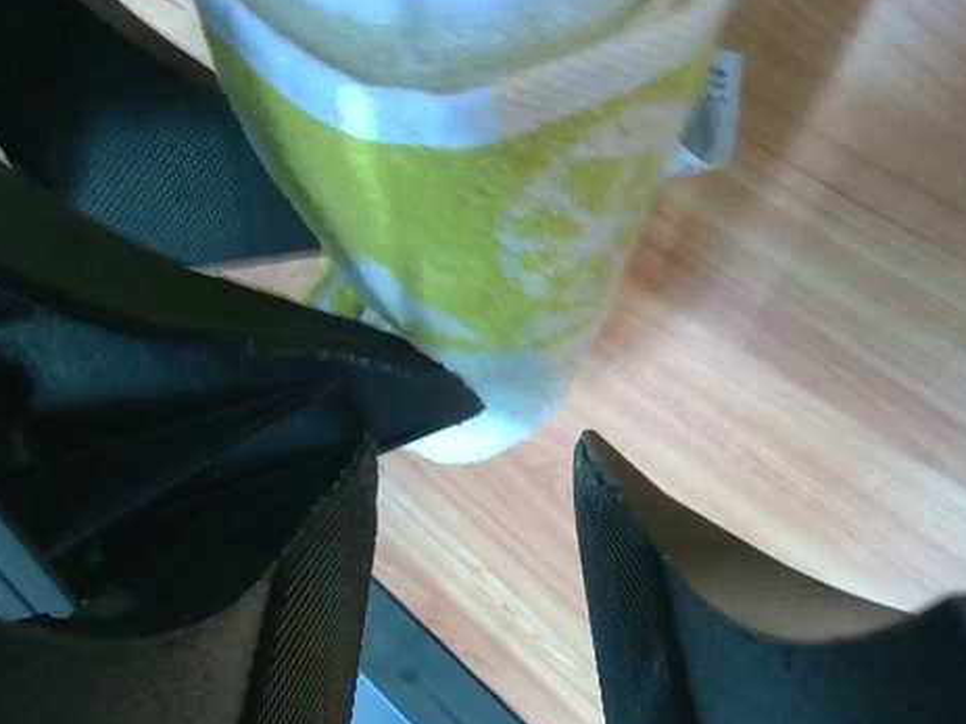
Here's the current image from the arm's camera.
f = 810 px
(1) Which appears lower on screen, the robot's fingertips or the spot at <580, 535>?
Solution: the spot at <580, 535>
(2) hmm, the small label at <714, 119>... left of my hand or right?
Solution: right
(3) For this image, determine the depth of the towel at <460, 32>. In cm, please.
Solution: 9.0
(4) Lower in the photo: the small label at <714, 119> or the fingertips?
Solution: the fingertips
